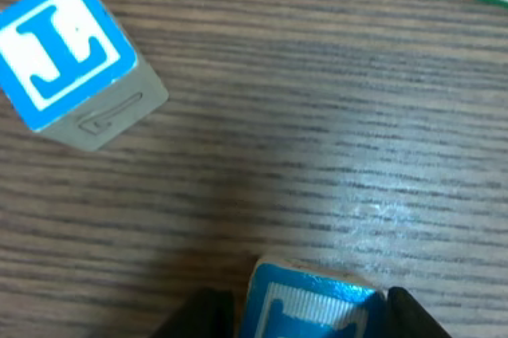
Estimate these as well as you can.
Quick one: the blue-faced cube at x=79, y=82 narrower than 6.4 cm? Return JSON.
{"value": true}
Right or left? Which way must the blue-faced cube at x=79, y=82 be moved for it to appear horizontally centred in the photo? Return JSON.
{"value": "right"}
